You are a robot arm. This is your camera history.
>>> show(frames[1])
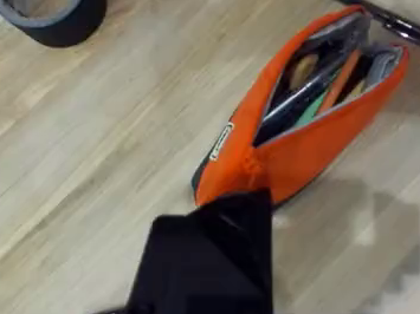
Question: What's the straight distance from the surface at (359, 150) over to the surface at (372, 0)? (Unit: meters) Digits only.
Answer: 0.157

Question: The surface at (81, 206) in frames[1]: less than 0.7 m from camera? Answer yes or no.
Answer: yes

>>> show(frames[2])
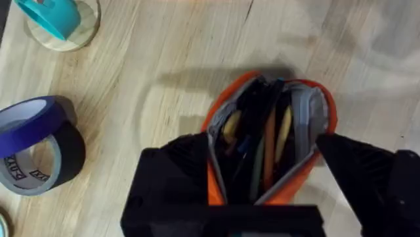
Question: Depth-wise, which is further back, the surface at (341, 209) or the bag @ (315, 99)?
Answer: surface at (341, 209)

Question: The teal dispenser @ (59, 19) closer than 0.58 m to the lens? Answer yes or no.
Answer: yes

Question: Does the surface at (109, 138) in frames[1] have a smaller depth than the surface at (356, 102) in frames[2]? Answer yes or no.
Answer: no

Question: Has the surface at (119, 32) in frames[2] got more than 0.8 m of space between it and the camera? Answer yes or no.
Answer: no

